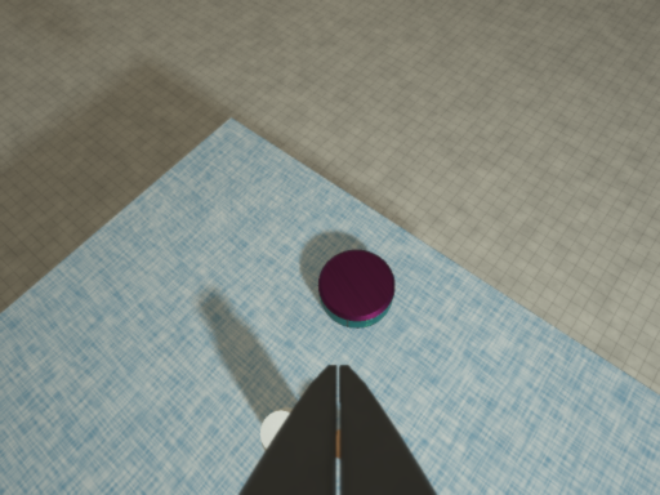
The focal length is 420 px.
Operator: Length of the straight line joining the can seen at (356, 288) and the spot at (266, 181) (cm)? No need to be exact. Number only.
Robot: 21
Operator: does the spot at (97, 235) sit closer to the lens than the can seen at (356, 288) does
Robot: No.
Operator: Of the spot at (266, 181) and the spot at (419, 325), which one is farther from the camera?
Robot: spot at (266, 181)
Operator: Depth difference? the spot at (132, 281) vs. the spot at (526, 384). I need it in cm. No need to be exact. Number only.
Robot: 7
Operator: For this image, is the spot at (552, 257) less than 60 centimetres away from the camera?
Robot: No.
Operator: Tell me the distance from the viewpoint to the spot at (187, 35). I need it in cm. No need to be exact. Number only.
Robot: 176
